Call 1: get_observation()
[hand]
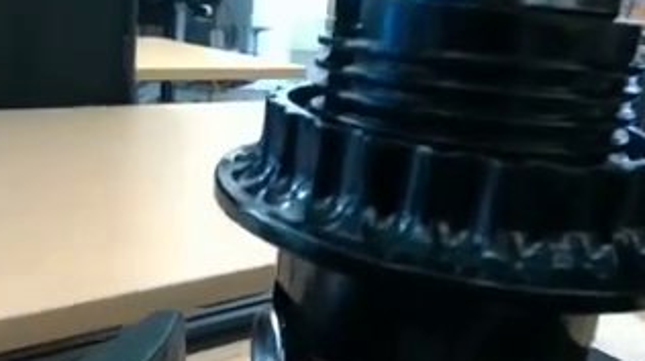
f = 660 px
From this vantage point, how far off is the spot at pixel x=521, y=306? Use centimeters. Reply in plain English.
The spot at pixel x=521, y=306 has a depth from the camera of 6.9 centimetres.
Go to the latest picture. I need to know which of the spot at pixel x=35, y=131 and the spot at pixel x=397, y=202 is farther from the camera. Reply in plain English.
Between the spot at pixel x=35, y=131 and the spot at pixel x=397, y=202, the object deeper in the scene is the spot at pixel x=35, y=131.
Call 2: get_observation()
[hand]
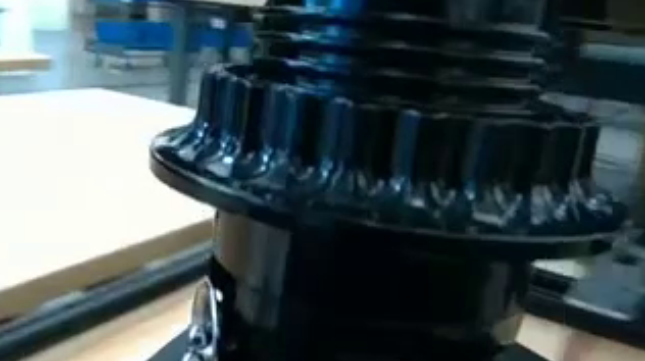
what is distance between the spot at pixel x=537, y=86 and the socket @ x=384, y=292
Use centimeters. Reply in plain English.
Between the spot at pixel x=537, y=86 and the socket @ x=384, y=292, the distance is 3.0 centimetres.
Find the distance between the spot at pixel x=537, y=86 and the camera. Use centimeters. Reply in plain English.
The spot at pixel x=537, y=86 sits 7.9 centimetres from the camera.
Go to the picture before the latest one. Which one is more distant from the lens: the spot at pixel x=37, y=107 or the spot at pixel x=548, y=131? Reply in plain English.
Of the spot at pixel x=37, y=107 and the spot at pixel x=548, y=131, the one farther from the camera is the spot at pixel x=37, y=107.
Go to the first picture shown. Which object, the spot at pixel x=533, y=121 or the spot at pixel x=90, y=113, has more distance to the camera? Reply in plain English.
Between the spot at pixel x=533, y=121 and the spot at pixel x=90, y=113, the greater distance from the camera belongs to the spot at pixel x=90, y=113.
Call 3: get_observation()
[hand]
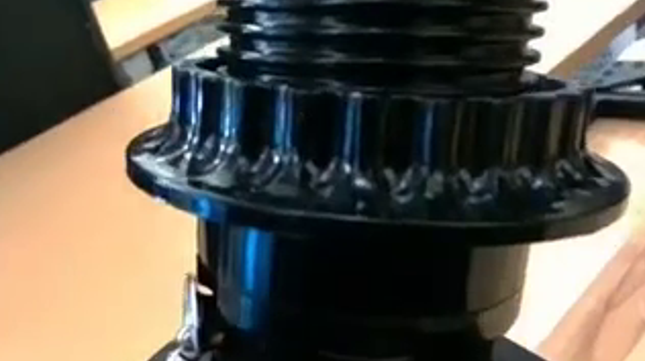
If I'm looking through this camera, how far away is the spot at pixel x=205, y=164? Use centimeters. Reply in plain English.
Relative to the camera, the spot at pixel x=205, y=164 sits at a depth of 7.3 centimetres.
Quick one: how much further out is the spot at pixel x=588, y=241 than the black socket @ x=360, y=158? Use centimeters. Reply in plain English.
The range offset of the spot at pixel x=588, y=241 beyond the black socket @ x=360, y=158 is 41.5 centimetres.
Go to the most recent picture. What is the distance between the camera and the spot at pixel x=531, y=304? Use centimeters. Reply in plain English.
The depth of the spot at pixel x=531, y=304 is 44.2 centimetres.
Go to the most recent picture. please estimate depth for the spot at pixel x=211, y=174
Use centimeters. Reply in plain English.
The spot at pixel x=211, y=174 is at a depth of 7.1 centimetres.
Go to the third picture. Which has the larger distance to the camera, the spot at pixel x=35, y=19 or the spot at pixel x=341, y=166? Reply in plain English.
Between the spot at pixel x=35, y=19 and the spot at pixel x=341, y=166, the greater distance from the camera belongs to the spot at pixel x=35, y=19.
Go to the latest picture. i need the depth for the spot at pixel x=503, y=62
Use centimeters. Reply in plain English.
The camera is separated from the spot at pixel x=503, y=62 by 7.7 centimetres.
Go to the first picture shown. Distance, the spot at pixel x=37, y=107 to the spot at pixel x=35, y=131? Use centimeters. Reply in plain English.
The spot at pixel x=35, y=131 lies at a distance from the spot at pixel x=37, y=107 of about 24.2 centimetres.
